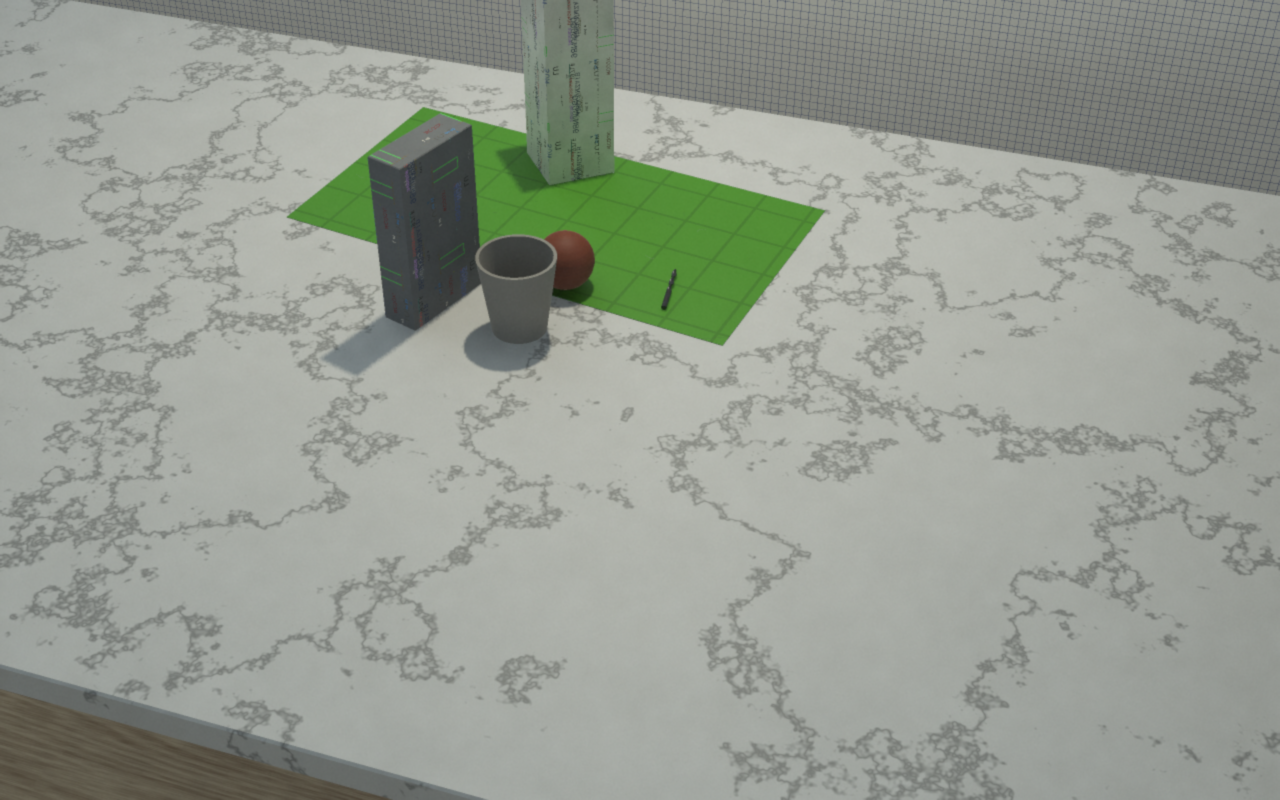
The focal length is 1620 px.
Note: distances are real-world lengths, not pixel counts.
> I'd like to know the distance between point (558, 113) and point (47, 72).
66 centimetres.
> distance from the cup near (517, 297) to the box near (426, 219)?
11 centimetres.
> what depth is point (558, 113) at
166 centimetres.
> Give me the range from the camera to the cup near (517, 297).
145 centimetres.
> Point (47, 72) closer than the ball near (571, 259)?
No.
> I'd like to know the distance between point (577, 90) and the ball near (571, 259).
23 centimetres.
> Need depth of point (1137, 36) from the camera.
183 centimetres.
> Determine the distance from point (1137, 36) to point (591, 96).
64 centimetres.
